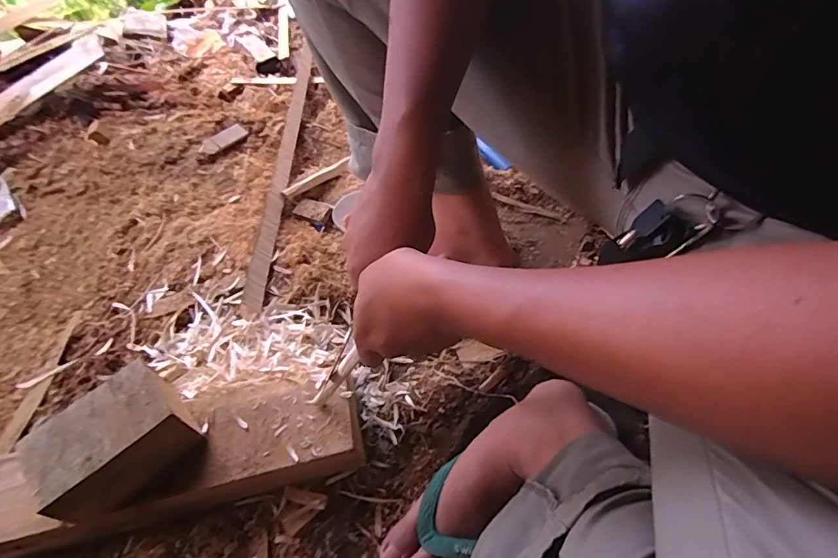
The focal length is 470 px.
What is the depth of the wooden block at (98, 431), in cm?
44.8
